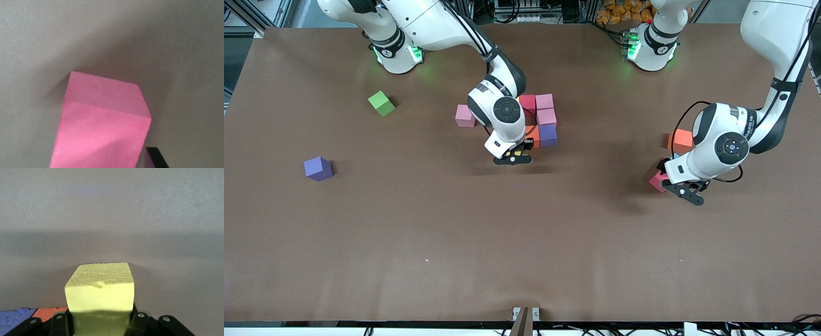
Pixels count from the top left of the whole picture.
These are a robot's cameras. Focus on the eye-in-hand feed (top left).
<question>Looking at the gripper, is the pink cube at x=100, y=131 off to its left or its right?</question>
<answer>right</answer>
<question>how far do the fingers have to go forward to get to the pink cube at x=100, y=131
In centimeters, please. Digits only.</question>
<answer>1.1</answer>
